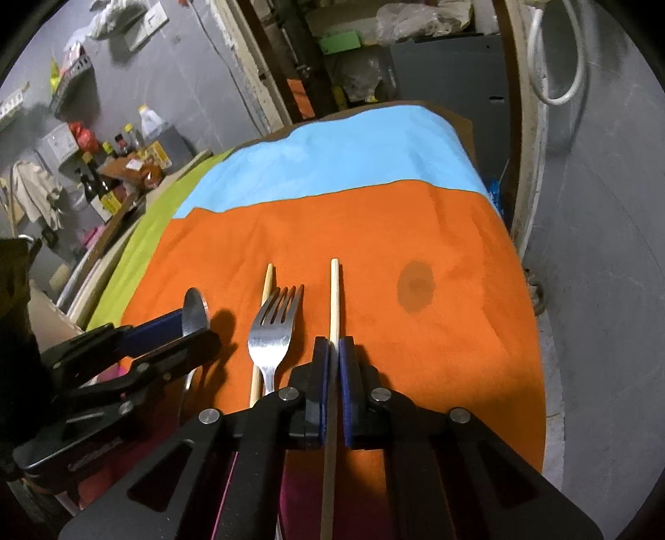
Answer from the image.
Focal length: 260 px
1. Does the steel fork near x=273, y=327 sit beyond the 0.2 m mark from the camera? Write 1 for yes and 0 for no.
0
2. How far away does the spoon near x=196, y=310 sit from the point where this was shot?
~0.142 m.
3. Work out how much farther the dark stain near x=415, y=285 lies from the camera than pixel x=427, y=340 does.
~0.021 m.
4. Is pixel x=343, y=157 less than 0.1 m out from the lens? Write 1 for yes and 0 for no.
0
